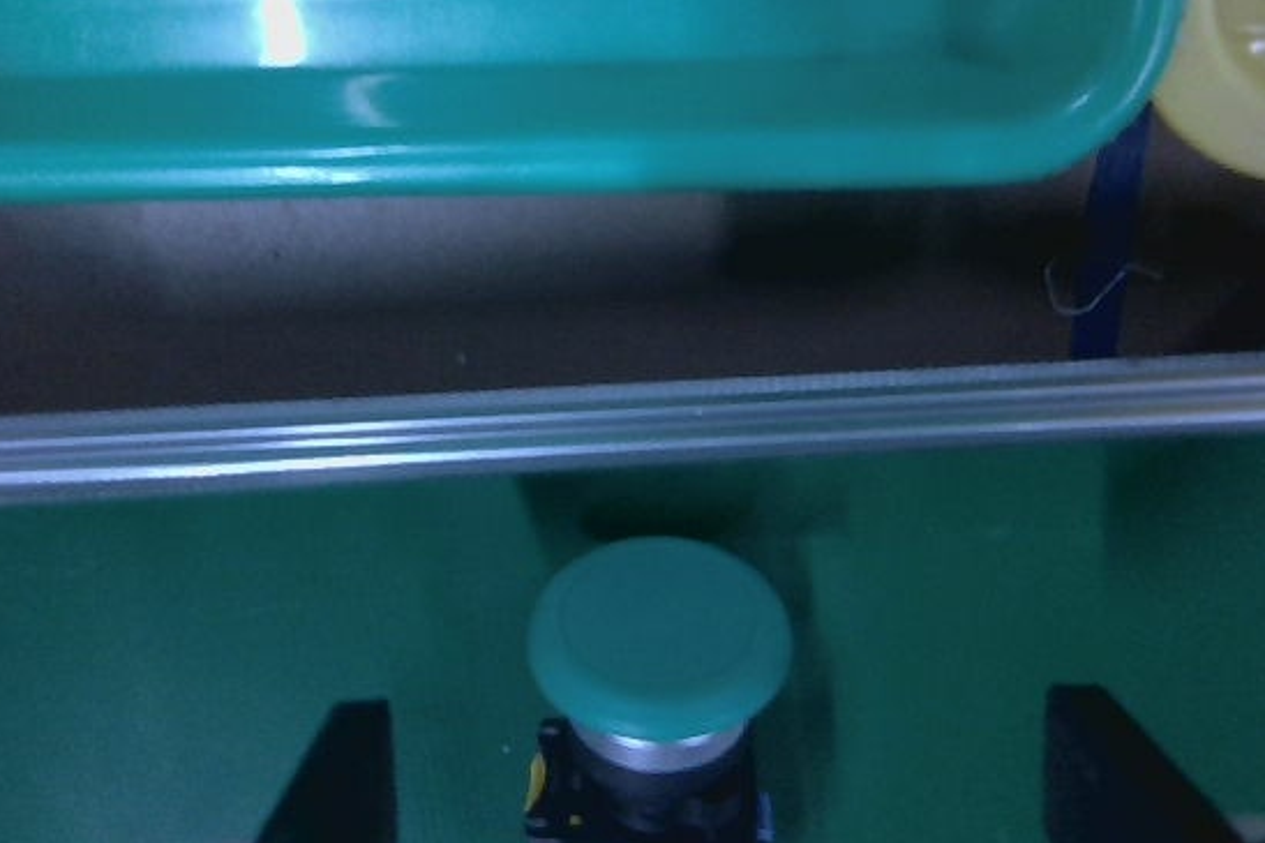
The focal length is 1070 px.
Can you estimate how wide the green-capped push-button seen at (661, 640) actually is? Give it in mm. 42 mm
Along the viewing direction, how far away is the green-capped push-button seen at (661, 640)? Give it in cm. 16.9 cm
